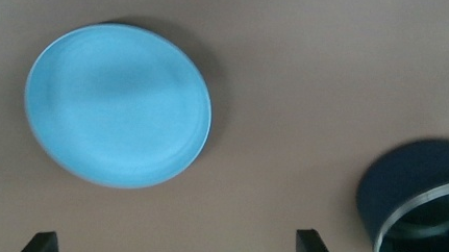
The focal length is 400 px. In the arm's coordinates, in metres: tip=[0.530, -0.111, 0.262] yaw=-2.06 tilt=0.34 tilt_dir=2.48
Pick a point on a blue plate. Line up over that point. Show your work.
Blue plate: at (118, 104)
Spot straight below the gripper: (208, 29)
Offset right in the image ~ -0.100 m
Offset up in the image ~ -0.086 m
Image right, in the arm's axes = (cos(yaw), sin(yaw)) = (cos(-2.06), sin(-2.06)) = (-0.470, -0.883)
Image up, in the arm's axes = (-sin(yaw), cos(yaw)) = (0.883, -0.470)
Move = offset right * image right + offset up * image up = -0.100 * (-0.470, -0.883) + (-0.086) * (0.883, -0.470) = (-0.029, 0.129) m
Goal = tip + move = (0.530, -0.111) + (-0.029, 0.129) = (0.501, 0.018) m
Distance to move = sqrt((-0.029)**2 + 0.129**2) = 0.132 m
Already lined up (within 0.02 m)? 0.132 >= 0.02, so no
